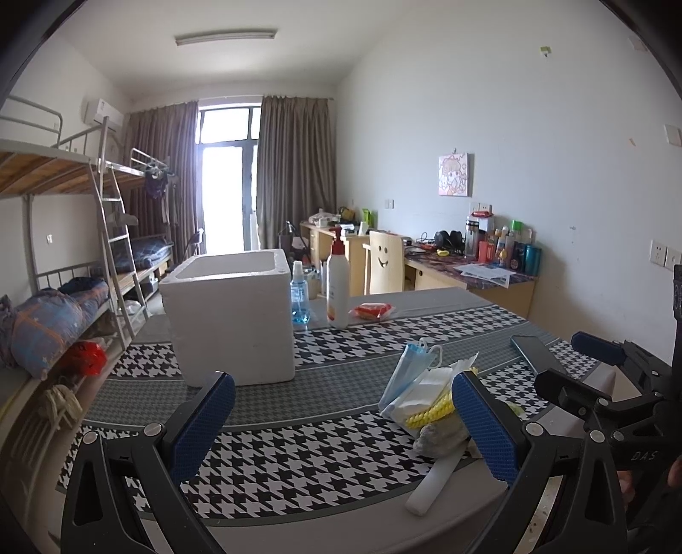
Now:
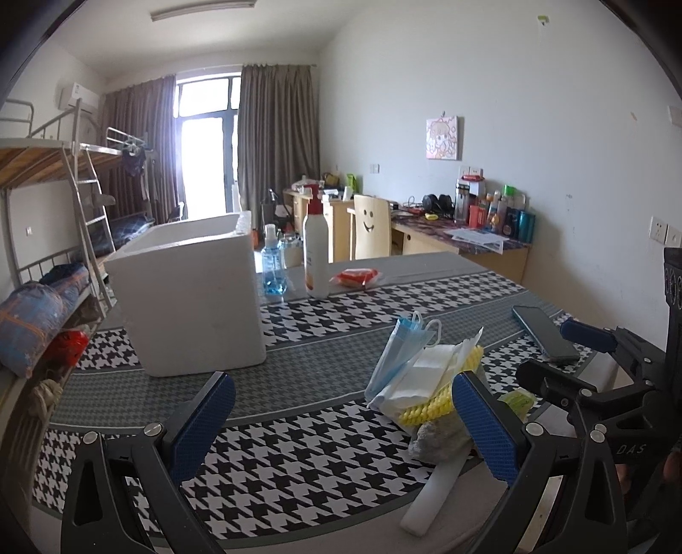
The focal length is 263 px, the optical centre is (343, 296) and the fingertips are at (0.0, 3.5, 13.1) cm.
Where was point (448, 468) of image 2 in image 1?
[445, 462]
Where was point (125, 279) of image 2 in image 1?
[177, 302]
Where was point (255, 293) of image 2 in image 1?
[290, 323]
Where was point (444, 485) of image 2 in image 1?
[442, 476]
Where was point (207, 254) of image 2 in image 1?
[253, 287]
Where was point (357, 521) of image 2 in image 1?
[370, 502]
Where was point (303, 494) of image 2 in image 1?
[327, 481]
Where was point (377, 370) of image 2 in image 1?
[389, 386]
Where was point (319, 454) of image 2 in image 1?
[340, 451]
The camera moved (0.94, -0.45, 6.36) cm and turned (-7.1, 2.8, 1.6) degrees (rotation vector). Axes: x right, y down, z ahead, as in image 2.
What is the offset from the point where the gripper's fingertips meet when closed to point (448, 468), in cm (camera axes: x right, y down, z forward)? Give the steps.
In image 1: (445, 462)
Lens distortion: large, but it has little effect on this depth
Without the rotation = (445, 462) rotated by (7.1, -2.8, -1.6) degrees = (428, 415)
Disparity in y = 415 - 468 = -53 px
Pixels from centre = 415 - 296 = 119 px
Depth = (focal length · move down - pixels from centre · move ahead) / disparity = (263 · (-0.45) - 119 · 6.36) / (-53) = (-118.35 - 756.84) / (-53) = -875.19 / (-53) = 16.5 cm
Right of the camera ≈ 8.4 cm
Down from the camera ≈ 13.7 cm
From the fingertips = (right, down, depth) - fingertips = (8.4, 13.7, 16.5) - (0.0, 3.5, 13.1) = (8.4, 10.2, 3.4) cm
Is that point where the fingertips would close? no
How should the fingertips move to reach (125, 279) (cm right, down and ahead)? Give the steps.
In image 1: (177, 302)
Lens distortion: too large to triangulate
Depth by eye ≈ 19.0 cm
Right of the camera ≈ -21.2 cm
Down from the camera ≈ -1.7 cm
From the fingertips = (right, down, depth) - fingertips = (-21.2, -1.7, 19.0) - (0.0, 3.5, 13.1) = (-21.2, -5.2, 5.9) cm
Is that point where the fingertips would close? no
